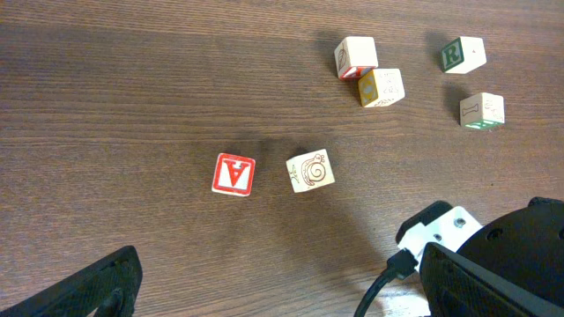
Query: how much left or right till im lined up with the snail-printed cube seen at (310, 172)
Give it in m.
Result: Right 0.025 m
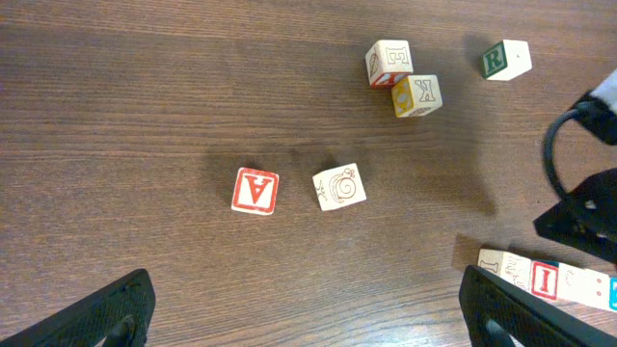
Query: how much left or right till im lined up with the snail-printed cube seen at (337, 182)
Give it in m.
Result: Right 0.023 m
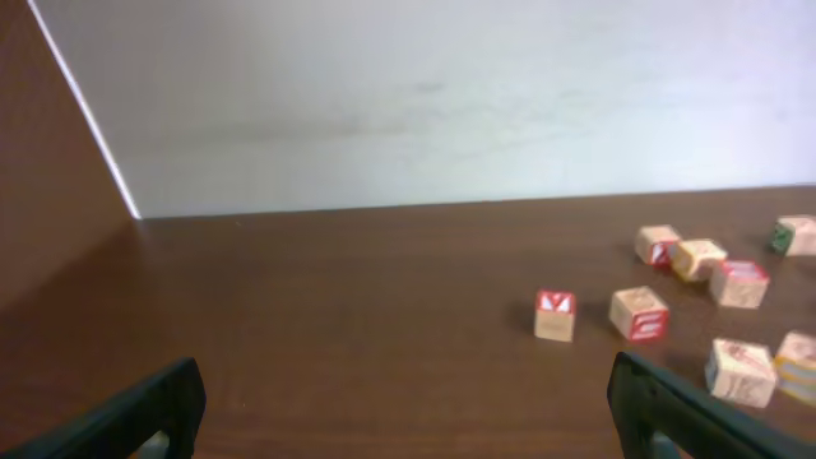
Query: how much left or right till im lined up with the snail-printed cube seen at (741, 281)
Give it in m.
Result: Right 0.289 m
